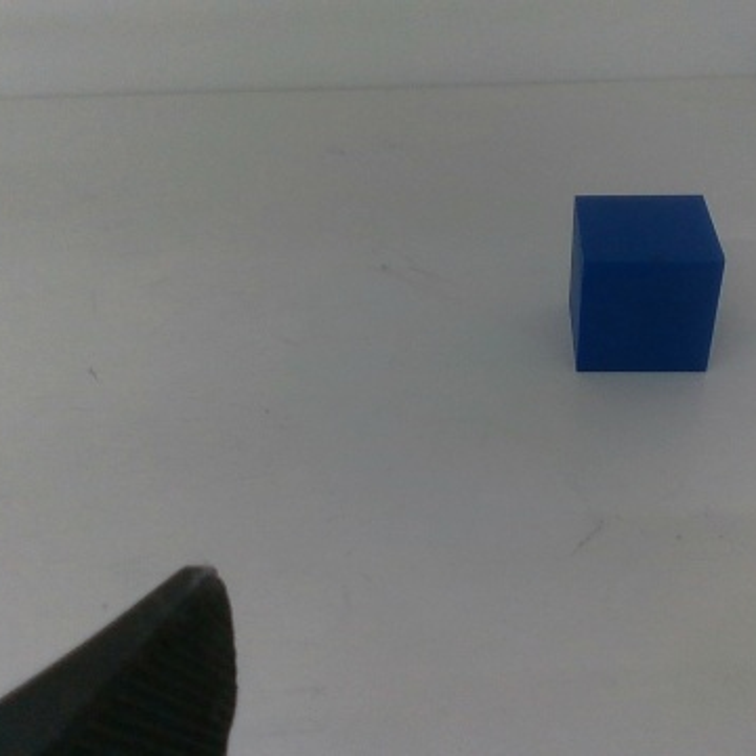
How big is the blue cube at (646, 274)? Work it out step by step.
True size ≈ 6.9 cm
Opposite edges: (646, 196), (646, 370)
Size in pixels = 370 − 196 = 174 px
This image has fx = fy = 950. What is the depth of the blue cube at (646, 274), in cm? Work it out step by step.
Distance = focal length × true size / size in pixels = 950 × 6.9 / 174 = 37.7 cm
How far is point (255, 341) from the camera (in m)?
0.392
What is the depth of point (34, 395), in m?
0.365
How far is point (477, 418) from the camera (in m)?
0.351
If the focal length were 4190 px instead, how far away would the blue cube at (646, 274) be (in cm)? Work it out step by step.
Distance = focal length × true size / size in pixels = 4190 × 6.9 / 174 = 166.2 cm
